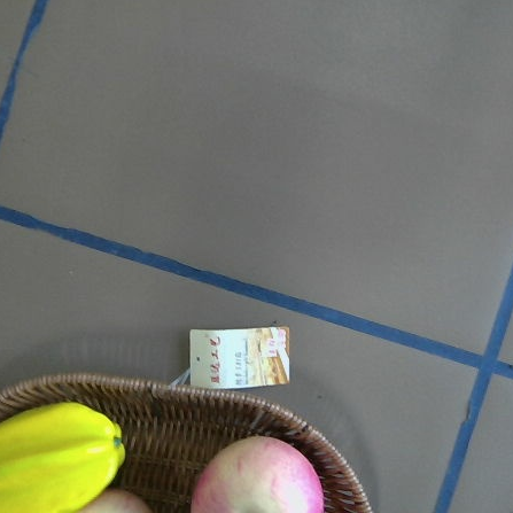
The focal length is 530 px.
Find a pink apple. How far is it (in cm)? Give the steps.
Location: (257, 475)
Opposite edges: (201, 474), (316, 474)
Span in pixels = 316 - 201 = 115 px
Physical span ≈ 7.1 cm
Depth = focal length · physical span / span in pixels = 530 · 7.1 / 115 = 32.7 cm
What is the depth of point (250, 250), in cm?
39.4
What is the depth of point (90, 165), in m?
0.40
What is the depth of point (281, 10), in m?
0.40
